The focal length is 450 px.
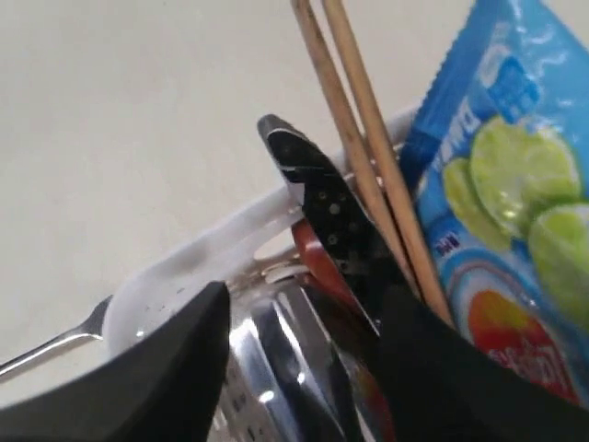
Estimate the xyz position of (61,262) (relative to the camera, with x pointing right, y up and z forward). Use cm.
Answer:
(-12.4, -3.2, 24.3)

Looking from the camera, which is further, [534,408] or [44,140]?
[44,140]

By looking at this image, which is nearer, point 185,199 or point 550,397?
point 550,397

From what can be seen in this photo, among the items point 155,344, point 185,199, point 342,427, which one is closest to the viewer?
point 155,344

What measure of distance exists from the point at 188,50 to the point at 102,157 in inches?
3.18

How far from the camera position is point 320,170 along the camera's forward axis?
134 millimetres

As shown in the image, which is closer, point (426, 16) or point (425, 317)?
point (425, 317)

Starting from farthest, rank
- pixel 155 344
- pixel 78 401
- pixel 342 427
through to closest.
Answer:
pixel 342 427 → pixel 155 344 → pixel 78 401

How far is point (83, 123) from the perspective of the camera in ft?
0.89

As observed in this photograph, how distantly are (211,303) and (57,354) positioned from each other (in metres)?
0.17

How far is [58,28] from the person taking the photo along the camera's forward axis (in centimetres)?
29.8

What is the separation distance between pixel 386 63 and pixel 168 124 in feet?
0.41

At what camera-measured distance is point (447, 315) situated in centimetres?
12.4

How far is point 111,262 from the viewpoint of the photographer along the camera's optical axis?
23.8 cm

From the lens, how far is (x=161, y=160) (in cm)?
25.2

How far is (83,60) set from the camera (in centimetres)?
28.5

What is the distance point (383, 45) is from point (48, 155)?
0.20 meters

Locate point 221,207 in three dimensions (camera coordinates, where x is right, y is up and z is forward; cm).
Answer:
(-3.8, -0.2, 23.7)

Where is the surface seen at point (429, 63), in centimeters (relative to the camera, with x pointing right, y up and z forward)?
(7.2, 7.4, 24.2)

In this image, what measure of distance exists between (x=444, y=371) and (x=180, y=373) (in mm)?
44

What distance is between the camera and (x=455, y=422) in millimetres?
68

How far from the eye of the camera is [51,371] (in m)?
0.23

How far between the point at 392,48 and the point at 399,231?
0.506 ft
